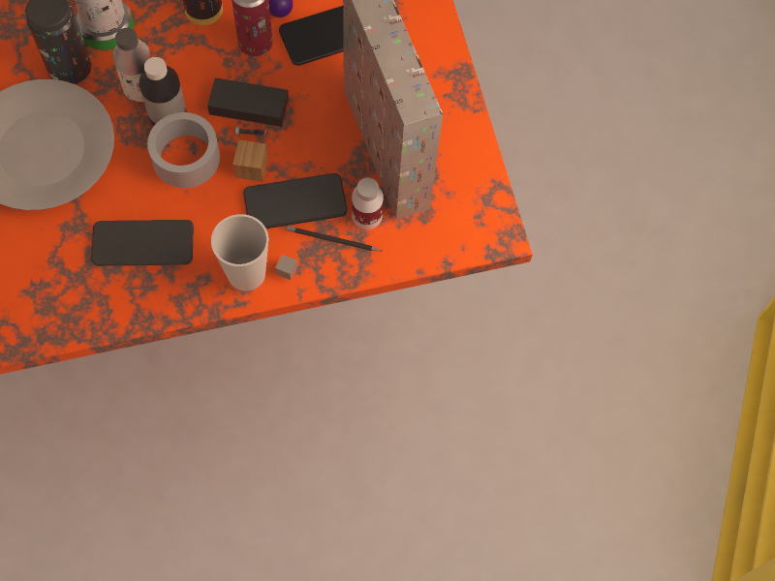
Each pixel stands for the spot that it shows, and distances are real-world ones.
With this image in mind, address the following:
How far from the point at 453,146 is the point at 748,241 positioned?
3.462ft

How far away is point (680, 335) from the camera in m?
2.530

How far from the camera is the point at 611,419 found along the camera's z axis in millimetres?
2456

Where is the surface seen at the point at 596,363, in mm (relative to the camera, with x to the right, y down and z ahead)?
(428, 150, 2501)

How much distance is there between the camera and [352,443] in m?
2.422

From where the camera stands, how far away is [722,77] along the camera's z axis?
109.22 inches

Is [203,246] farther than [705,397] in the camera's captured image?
No

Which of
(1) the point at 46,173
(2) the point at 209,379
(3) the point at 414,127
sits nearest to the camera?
(3) the point at 414,127

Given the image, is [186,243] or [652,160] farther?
[652,160]

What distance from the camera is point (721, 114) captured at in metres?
2.737

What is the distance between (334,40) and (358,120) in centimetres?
15.4

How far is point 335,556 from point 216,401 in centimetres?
39.3

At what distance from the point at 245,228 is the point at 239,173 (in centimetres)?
13.9

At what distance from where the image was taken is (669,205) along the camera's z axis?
2645 millimetres

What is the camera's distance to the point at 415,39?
1.885m

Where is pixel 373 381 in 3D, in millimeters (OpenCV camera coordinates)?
(-29, 184, 2473)

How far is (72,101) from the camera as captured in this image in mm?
1811
